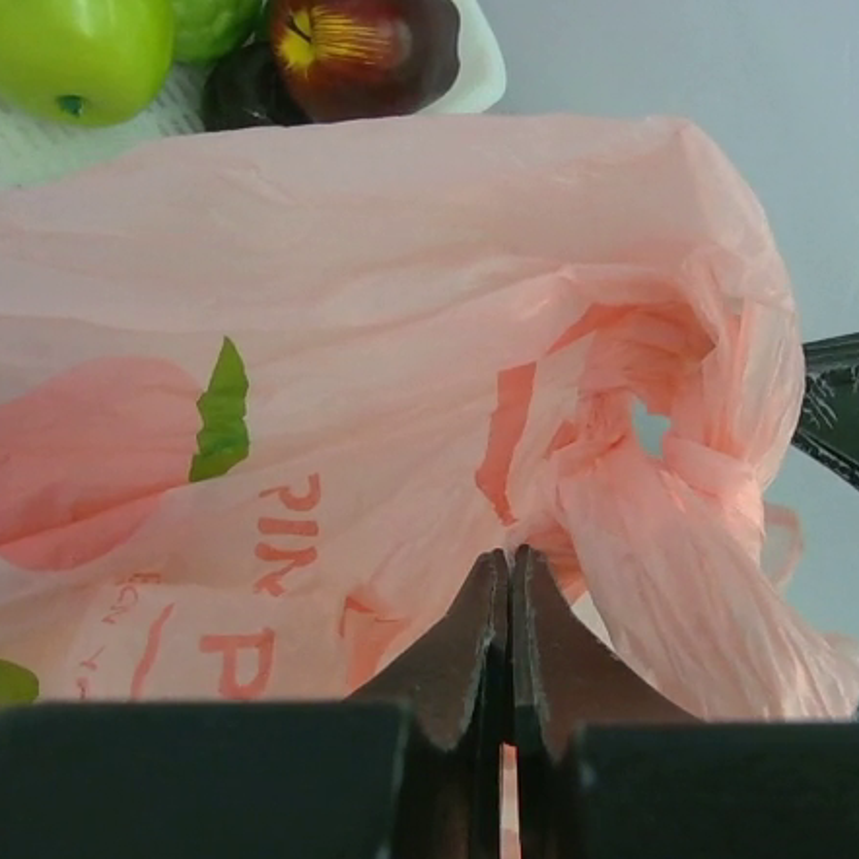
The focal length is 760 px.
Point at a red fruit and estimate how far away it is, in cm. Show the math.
Position in the image: (358, 59)
Endpoints: (276, 61), (457, 61)
Apparent span = 457 - 276 = 181 px
Actual span ≈ 8.3 cm
Depth = focal length * actual span / apparent span = 760 * 8.3 / 181 = 34.9 cm
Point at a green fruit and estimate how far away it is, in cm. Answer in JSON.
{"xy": [86, 63], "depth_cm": 27.7}
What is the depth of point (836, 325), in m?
0.628
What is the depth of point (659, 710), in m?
0.078
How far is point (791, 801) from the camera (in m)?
0.031
